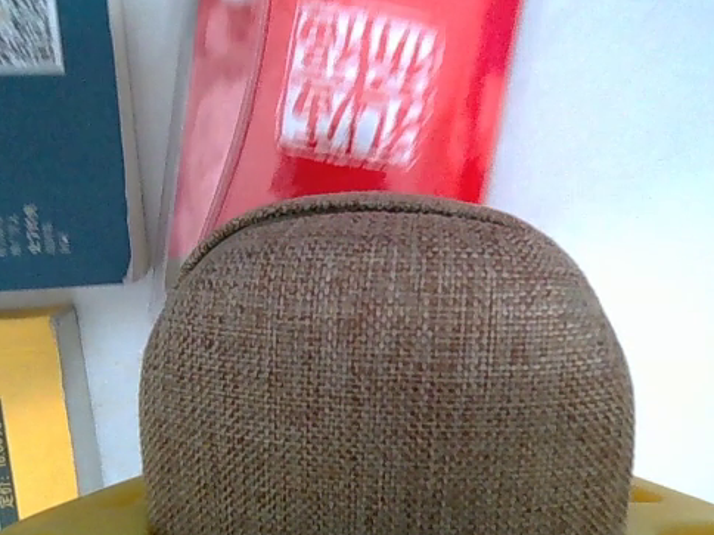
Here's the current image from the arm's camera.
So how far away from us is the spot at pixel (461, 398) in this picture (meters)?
0.061m

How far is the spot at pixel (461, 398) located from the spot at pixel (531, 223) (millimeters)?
109mm

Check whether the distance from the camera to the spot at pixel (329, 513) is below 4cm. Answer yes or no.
no

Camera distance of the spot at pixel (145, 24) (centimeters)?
13.7cm

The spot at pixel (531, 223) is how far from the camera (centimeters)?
16.0cm

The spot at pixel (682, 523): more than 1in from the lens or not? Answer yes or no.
yes

